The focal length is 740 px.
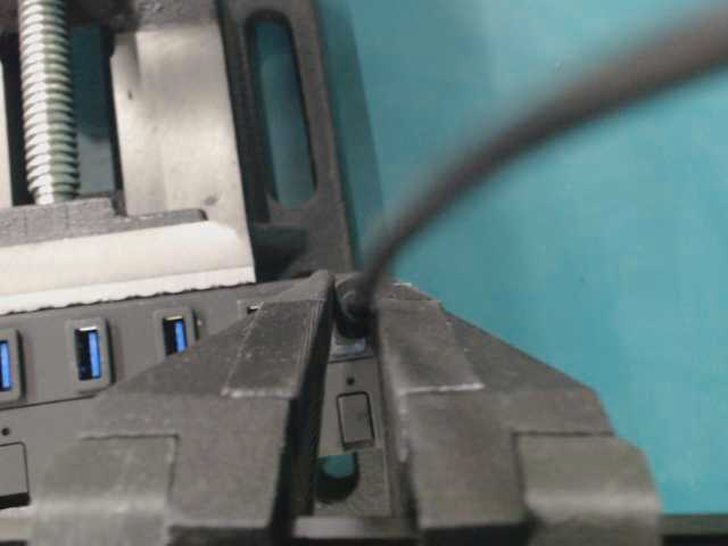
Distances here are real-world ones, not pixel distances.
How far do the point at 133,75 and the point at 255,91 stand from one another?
4.6 centimetres

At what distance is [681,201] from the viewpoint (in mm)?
265

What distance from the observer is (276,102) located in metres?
0.260

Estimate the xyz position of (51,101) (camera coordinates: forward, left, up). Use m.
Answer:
(0.204, 0.085, 0.050)

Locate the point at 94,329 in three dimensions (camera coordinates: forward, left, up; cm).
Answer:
(18.2, 6.5, -1.2)

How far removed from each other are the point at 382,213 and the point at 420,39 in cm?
6.7

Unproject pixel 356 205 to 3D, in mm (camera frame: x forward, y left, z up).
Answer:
(255, 1, 26)

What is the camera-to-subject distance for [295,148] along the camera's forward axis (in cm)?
25.8

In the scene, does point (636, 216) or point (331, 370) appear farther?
point (636, 216)

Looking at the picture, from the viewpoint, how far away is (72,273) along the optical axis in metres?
0.186

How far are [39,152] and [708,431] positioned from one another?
9.00 inches

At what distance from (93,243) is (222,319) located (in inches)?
1.50

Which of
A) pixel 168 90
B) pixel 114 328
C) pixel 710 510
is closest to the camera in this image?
pixel 114 328

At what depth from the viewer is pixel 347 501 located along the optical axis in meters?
0.224

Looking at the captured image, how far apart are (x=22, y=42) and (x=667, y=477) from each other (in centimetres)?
24.2

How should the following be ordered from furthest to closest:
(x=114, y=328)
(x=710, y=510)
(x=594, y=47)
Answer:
(x=594, y=47) > (x=710, y=510) > (x=114, y=328)

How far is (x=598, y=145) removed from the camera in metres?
0.266

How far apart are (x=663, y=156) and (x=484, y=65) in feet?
0.240

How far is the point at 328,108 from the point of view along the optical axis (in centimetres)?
25.0

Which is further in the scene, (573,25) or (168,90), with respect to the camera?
(573,25)

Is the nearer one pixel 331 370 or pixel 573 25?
pixel 331 370

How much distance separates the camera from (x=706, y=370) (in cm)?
25.5

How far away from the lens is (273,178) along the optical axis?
25.4 centimetres
